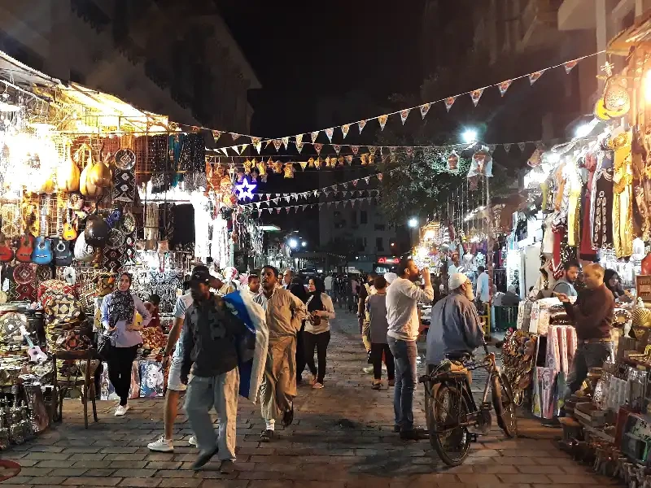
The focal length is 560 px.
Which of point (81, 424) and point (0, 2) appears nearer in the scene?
point (81, 424)

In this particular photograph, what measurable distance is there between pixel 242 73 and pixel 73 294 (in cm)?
2968

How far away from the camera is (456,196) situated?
26.5m

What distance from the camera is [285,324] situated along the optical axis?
7.24m

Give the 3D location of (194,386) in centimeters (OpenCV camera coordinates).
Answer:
(-130, 143, 554)

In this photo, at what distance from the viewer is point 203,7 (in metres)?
26.2

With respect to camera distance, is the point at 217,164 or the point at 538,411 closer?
the point at 538,411

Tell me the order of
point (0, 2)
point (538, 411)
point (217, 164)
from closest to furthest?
point (538, 411) → point (0, 2) → point (217, 164)

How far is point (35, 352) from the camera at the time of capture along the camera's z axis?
7.89 metres

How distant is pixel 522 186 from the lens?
16.8m

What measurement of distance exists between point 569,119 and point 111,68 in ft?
51.5

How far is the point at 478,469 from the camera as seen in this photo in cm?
557

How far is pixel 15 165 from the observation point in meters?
8.89

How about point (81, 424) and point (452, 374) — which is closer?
point (452, 374)

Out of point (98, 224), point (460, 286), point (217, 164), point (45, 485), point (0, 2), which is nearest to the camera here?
point (45, 485)

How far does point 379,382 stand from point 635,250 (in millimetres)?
5078

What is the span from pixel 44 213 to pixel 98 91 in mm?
2826

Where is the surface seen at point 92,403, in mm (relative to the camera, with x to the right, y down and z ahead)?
(-3158, 2166, 7520)

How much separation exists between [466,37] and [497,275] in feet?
55.4

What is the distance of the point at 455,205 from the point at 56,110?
20707mm

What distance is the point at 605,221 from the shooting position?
782 cm

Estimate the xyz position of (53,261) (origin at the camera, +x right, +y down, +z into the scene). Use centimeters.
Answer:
(-493, 32, 1006)

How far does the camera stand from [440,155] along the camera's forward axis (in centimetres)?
2452
